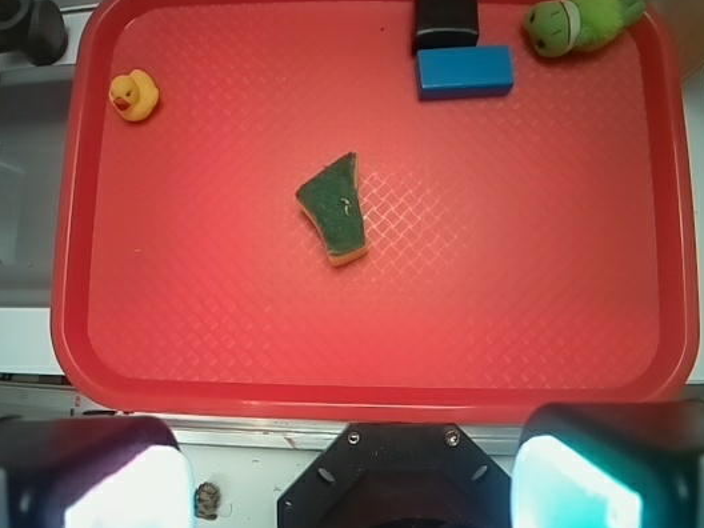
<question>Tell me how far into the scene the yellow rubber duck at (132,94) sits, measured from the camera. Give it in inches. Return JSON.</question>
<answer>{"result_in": 11}</answer>
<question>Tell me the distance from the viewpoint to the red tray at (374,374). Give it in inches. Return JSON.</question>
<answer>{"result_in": 11}</answer>
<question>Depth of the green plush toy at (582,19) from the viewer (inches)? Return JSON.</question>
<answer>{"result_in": 11}</answer>
